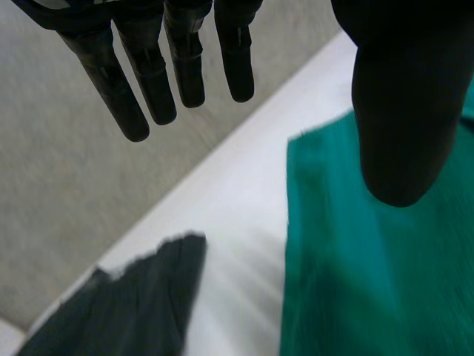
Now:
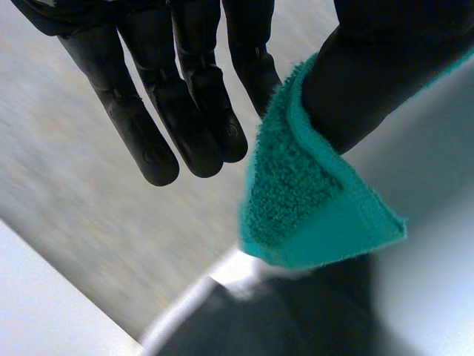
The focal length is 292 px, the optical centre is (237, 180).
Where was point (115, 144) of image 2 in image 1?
out of view
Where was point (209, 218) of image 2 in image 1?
[97, 209]
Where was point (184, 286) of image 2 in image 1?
[74, 273]
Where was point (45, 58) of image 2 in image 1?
out of view
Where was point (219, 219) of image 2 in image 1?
[107, 210]
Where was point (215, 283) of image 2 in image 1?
[97, 268]
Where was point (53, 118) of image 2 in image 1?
out of view
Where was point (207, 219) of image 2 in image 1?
[94, 210]
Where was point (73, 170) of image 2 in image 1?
out of view
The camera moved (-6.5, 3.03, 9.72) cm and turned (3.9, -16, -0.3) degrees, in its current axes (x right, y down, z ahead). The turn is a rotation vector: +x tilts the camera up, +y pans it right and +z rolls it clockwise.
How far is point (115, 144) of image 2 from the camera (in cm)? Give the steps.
In image 1: out of view, so can't triangulate
Estimated depth ≈ 55.5 cm
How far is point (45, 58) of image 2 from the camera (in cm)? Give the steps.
In image 1: out of view, so can't triangulate
Estimated depth ≈ 52.2 cm
